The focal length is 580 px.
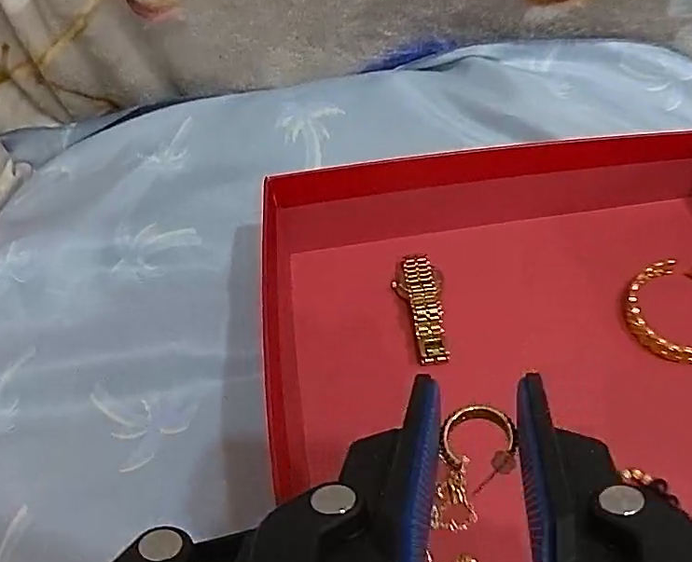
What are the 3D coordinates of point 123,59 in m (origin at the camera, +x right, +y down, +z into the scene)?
(-0.160, -0.146, 0.354)

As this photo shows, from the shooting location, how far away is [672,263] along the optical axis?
24.8cm

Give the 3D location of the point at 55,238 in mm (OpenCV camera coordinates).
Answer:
(-159, -20, 281)

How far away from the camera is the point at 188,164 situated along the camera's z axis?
1.054 feet

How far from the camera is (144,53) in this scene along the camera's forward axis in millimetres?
348

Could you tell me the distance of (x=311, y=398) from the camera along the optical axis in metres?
0.232

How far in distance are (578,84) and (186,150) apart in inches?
9.37

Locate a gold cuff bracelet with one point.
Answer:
[686,312]

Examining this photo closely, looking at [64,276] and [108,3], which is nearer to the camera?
[64,276]

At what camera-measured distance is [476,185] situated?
10.35 inches

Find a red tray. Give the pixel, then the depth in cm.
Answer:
(495,177), 26.1 cm

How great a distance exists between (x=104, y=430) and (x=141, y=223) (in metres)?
0.110

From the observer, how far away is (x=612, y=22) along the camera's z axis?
29.8 cm

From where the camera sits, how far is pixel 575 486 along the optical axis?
0.253 ft

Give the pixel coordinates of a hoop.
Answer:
[453,423]

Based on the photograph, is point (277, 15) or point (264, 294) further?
point (277, 15)

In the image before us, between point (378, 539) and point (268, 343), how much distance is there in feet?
0.424

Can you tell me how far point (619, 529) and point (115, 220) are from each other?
0.283 meters

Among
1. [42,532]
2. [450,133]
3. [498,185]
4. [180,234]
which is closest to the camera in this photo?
[42,532]

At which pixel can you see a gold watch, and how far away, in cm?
(422, 309), 24.4 cm

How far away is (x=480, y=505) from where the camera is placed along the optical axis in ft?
0.639
